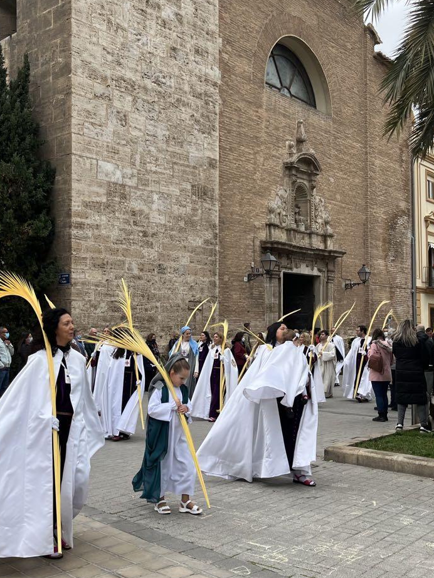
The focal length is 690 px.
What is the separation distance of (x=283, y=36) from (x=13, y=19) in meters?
10.4

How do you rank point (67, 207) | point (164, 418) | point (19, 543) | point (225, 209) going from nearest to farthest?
1. point (19, 543)
2. point (164, 418)
3. point (67, 207)
4. point (225, 209)

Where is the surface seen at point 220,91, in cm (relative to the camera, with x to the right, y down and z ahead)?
(10, -636, 2236)

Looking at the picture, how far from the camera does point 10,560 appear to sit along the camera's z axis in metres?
5.08

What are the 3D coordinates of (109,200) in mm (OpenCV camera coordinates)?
(-2811, -2301, 17912)

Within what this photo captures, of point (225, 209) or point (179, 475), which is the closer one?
point (179, 475)

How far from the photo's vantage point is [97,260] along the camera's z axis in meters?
17.5

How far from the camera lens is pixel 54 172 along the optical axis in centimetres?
1735

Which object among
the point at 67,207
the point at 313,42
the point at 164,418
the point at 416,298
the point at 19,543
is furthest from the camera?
the point at 416,298

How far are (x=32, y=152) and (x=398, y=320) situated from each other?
20081mm

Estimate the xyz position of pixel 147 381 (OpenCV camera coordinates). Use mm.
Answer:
(-1836, 2450, 18129)

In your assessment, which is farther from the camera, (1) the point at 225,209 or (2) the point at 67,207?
(1) the point at 225,209

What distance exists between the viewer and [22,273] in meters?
16.8

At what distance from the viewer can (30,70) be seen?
716 inches

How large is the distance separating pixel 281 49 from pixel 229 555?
2472 centimetres

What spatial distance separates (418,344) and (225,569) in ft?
22.6

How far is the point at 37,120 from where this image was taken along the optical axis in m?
17.8

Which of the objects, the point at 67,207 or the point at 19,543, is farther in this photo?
the point at 67,207

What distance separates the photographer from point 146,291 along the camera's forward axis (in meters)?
18.9

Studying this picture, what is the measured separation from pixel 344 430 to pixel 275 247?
41.7ft

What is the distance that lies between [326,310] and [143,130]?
37.1 ft

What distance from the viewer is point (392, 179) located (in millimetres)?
32736

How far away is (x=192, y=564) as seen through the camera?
195 inches
